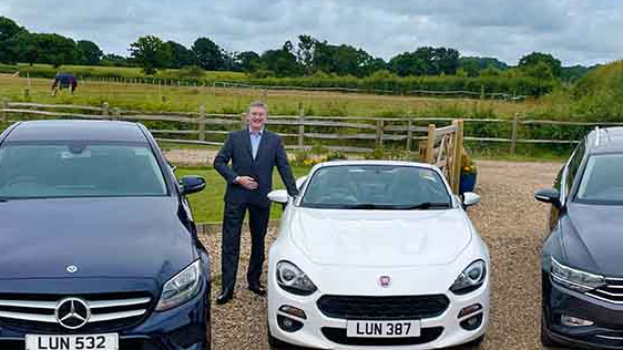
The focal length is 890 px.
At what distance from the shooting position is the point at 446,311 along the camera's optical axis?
19.1 feet

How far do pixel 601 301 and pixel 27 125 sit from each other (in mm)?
4890

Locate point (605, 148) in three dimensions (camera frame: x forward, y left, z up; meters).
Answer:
(7.85, -2.63, 0.24)

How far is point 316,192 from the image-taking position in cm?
749

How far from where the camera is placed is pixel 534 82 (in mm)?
53848

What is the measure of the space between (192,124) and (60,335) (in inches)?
988

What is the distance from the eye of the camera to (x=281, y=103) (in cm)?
3816

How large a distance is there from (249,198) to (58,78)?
4060 cm

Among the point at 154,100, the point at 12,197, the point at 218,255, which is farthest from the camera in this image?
the point at 154,100

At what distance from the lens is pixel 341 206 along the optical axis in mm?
7240

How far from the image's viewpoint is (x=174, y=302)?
5649mm

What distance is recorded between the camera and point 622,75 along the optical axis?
35972 millimetres

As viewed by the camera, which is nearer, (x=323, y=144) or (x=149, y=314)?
(x=149, y=314)

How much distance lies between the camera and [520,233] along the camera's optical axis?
1168 cm

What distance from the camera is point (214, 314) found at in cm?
745

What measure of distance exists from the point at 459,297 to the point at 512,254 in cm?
449

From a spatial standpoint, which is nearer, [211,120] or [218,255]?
[218,255]

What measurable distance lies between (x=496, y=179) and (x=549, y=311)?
1339 centimetres

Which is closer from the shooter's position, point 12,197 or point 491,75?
point 12,197

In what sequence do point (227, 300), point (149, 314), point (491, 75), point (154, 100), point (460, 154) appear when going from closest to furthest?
1. point (149, 314)
2. point (227, 300)
3. point (460, 154)
4. point (154, 100)
5. point (491, 75)

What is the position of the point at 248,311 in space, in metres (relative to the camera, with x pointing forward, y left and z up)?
(7.54, 0.53, -1.15)

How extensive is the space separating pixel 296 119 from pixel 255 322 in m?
20.8

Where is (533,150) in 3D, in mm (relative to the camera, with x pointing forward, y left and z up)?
(27376, -6896, 779)
